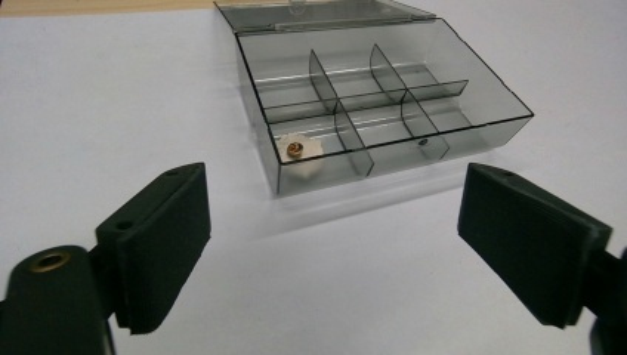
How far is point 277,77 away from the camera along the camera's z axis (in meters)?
0.271

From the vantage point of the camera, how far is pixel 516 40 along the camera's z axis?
0.365 metres

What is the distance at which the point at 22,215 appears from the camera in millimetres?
178

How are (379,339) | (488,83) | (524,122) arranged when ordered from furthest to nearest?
(488,83)
(524,122)
(379,339)

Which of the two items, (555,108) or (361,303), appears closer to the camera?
(361,303)

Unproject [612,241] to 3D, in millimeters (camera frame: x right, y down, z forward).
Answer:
(211, 46, 223)

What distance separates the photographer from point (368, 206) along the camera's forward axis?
21.3cm

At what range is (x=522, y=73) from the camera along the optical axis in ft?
1.077

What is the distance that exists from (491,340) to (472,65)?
202 millimetres

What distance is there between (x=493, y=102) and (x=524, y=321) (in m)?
0.155

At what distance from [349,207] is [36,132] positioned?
0.213 m

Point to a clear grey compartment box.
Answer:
[370,111]

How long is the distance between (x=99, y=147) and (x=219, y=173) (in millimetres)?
82

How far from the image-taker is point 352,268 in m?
0.187

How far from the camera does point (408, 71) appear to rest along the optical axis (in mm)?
301

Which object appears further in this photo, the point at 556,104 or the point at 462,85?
the point at 556,104

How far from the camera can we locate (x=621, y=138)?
11.40 inches

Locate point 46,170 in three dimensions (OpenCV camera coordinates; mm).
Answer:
(-164, -4, 196)
